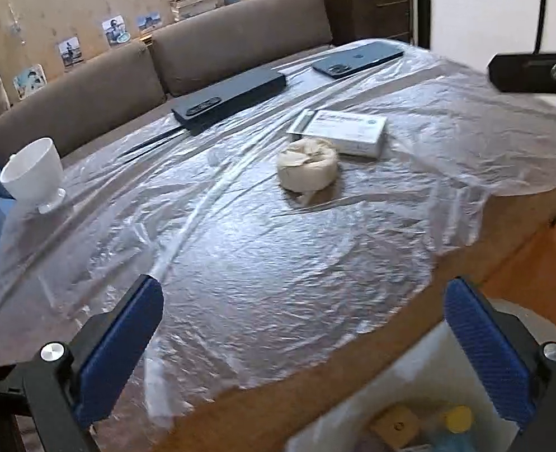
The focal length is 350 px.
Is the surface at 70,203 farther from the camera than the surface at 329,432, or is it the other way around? The surface at 70,203.
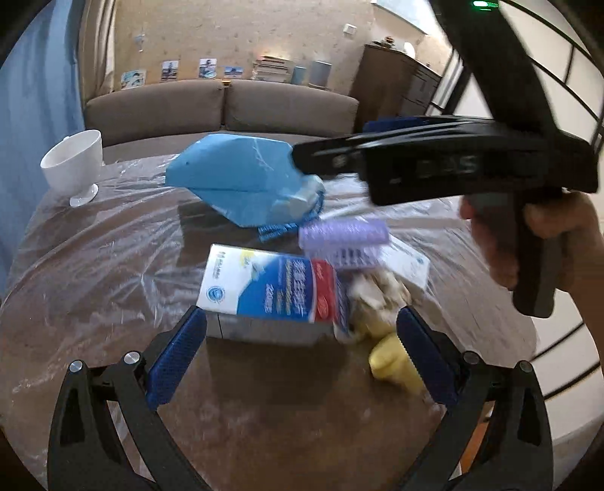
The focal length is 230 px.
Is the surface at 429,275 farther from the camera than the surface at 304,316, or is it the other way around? The surface at 429,275.
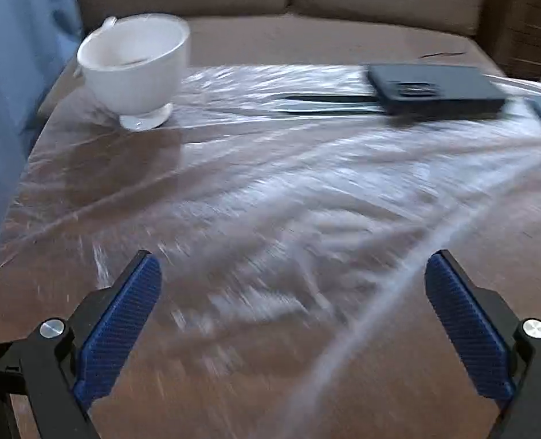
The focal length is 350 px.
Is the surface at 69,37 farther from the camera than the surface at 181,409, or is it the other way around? The surface at 69,37.
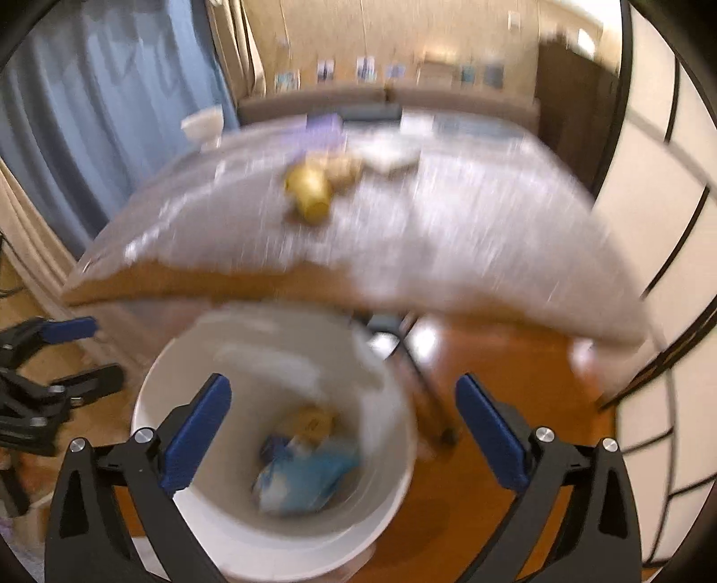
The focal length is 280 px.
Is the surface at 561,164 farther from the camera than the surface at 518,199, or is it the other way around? The surface at 561,164.
